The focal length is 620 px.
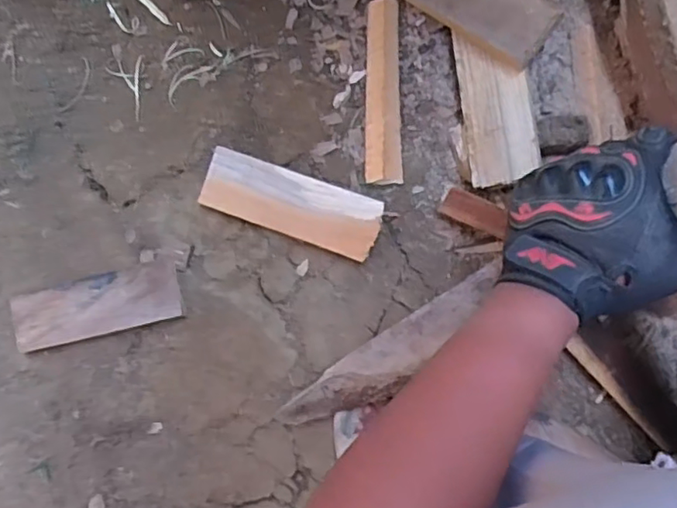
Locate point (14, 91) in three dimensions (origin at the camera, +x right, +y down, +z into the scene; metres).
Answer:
(-0.350, -0.175, 0.664)

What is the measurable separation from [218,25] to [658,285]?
0.48 metres

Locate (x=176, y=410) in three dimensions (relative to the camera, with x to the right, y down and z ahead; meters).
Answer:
(-0.162, 0.157, 0.617)

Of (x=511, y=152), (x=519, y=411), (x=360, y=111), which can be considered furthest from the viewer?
(x=360, y=111)

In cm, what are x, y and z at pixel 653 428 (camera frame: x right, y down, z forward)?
(27.5, 15.2, 53.7)

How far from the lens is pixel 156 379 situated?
0.62 meters

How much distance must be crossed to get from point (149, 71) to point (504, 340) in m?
0.47

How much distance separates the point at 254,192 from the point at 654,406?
416 mm

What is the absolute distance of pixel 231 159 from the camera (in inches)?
23.53

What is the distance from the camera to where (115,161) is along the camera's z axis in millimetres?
643

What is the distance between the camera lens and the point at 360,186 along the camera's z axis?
601 mm

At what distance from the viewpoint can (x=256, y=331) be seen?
606 millimetres

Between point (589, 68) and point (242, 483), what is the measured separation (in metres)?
0.52

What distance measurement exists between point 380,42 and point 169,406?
0.41 meters

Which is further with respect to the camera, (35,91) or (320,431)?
(35,91)

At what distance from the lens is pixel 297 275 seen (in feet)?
1.98

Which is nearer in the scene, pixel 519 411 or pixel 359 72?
pixel 519 411

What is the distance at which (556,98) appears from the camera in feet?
1.91

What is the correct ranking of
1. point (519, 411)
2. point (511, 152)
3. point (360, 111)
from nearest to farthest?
point (519, 411), point (511, 152), point (360, 111)

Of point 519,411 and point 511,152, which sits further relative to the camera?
point 511,152

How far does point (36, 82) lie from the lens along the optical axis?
2.160 ft

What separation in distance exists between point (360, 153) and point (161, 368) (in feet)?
0.96

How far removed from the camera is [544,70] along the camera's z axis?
59.1cm
